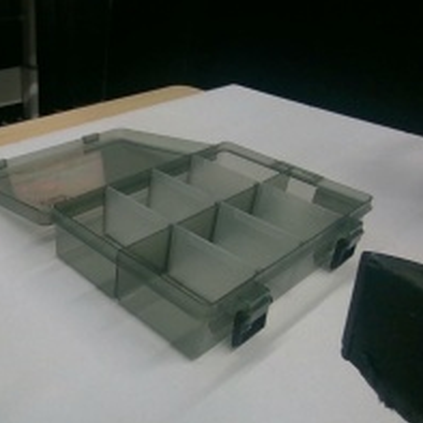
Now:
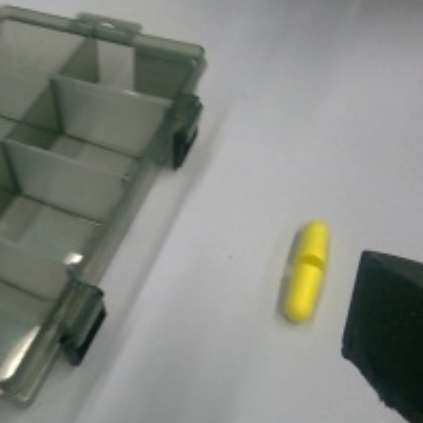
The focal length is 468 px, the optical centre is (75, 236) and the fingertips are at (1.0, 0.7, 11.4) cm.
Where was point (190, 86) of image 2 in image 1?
[356, 215]
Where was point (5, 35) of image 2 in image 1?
[220, 160]
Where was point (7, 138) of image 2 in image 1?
[222, 201]
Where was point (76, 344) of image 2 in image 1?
[242, 330]
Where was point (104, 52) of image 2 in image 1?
[292, 185]
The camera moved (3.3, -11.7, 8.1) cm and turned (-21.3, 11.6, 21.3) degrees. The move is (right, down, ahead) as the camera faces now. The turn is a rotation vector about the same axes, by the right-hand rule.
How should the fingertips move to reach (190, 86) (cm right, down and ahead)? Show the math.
Match in image 1: (356, 215)
Lens distortion: small
Without the rotation = (356, 215) rotated by (21.3, -11.6, -21.3) degrees = (208, -48)
Disparity in y = -48 - 86 = -134 px
Pixels from centre = -48 - 236 = -284 px
Depth = (focal length * move down - pixels from centre * move ahead) / disparity = (468 * (-11.7) - (-284) * 8.1) / (-134) = (-5475.6 - (-2300.4)) / (-134) = -3175.2 / (-134) = 23.7 cm
Right of the camera = (x - centre x) * depth / focal length = (190 - 75) * 23.7 / 468 = 5.8 cm
Down from the camera = (y - centre y) * depth / focal length = (86 - 236) * 23.7 / 468 = -7.6 cm
From the fingertips = (right, down, depth) - fingertips = (5.8, -7.6, 23.7) - (1.0, 0.7, 11.4) = (4.8, -8.3, 12.3) cm
Between the fingers? no
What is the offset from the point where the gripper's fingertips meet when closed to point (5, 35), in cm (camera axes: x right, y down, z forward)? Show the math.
Match in image 1: (220, 160)
Lens distortion: small
Without the rotation = (220, 160) rotated by (21.3, -11.6, -21.3) degrees = (60, -68)
Disparity in y = -68 - 35 = -103 px
Pixels from centre = -68 - 236 = -304 px
Depth = (focal length * move down - pixels from centre * move ahead) / disparity = (468 * (-11.7) - (-304) * 8.1) / (-103) = (-5475.6 - (-2462.4)) / (-103) = -3013.2 / (-103) = 29.3 cm
Right of the camera = (x - centre x) * depth / focal length = (5 - 75) * 29.3 / 468 = -4.4 cm
Down from the camera = (y - centre y) * depth / focal length = (35 - 236) * 29.3 / 468 = -12.6 cm
From the fingertips = (right, down, depth) - fingertips = (-4.4, -12.6, 29.3) - (1.0, 0.7, 11.4) = (-5.4, -13.3, 17.9) cm
Between the fingers? no
